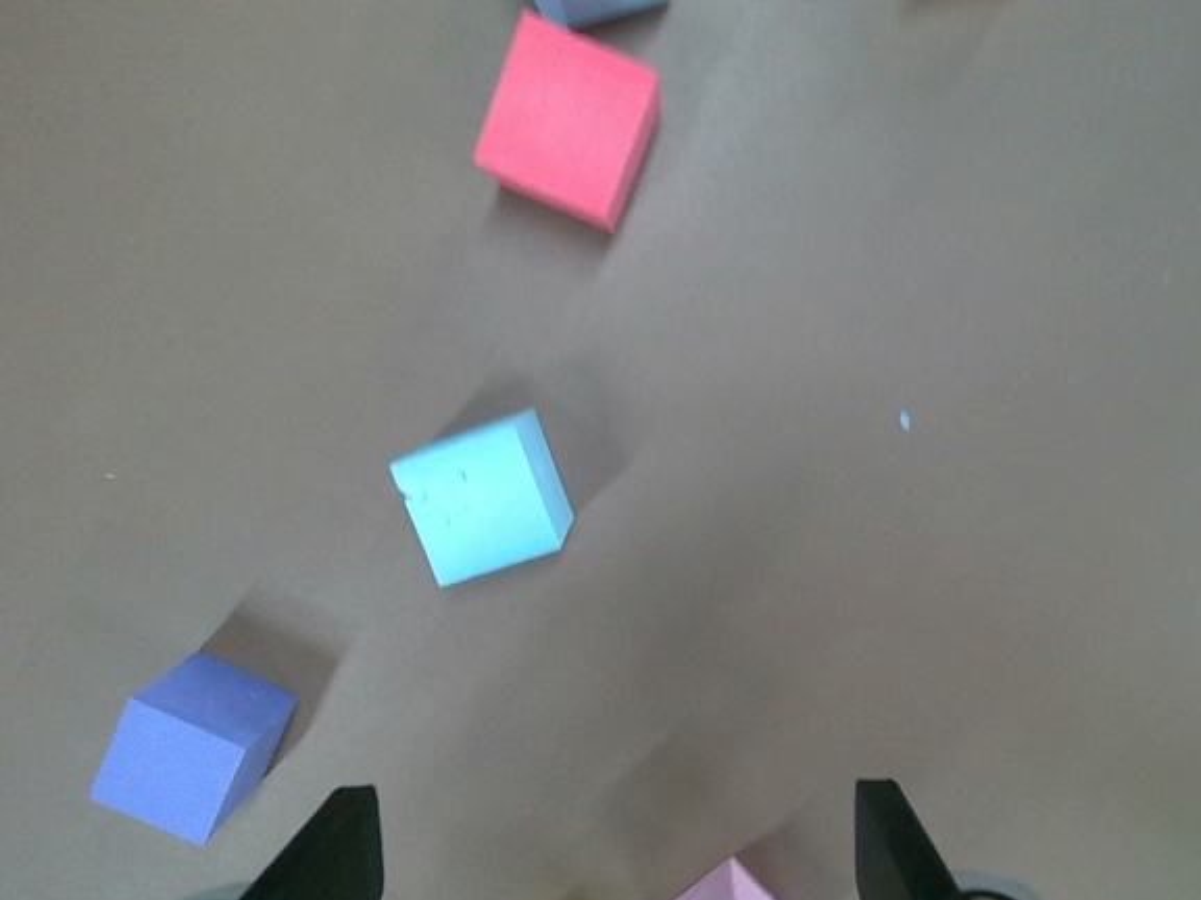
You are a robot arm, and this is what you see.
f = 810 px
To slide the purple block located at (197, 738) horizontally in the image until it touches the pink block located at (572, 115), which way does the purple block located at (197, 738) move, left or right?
right
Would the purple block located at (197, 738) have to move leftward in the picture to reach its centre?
no
